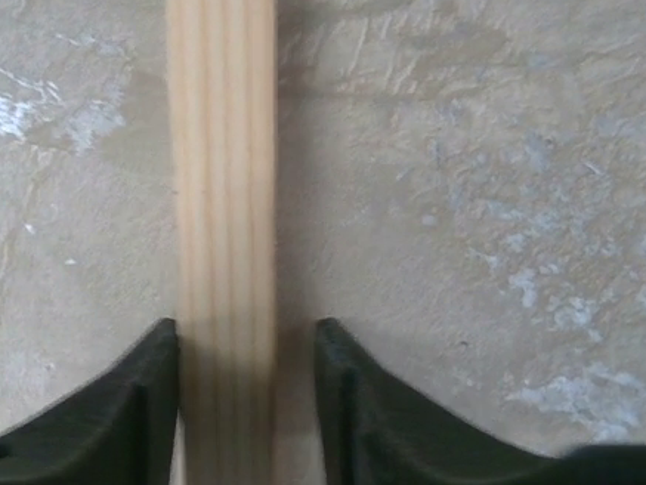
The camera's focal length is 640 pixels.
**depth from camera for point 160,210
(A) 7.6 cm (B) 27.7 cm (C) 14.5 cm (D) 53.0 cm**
(C)

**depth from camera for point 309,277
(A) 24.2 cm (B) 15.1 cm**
(B)

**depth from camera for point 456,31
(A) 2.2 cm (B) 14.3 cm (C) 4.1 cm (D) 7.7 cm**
(B)

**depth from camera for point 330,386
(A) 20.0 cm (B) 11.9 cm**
(B)

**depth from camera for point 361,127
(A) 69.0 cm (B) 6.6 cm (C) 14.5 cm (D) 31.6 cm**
(C)

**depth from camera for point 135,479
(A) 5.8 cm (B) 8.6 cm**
(B)

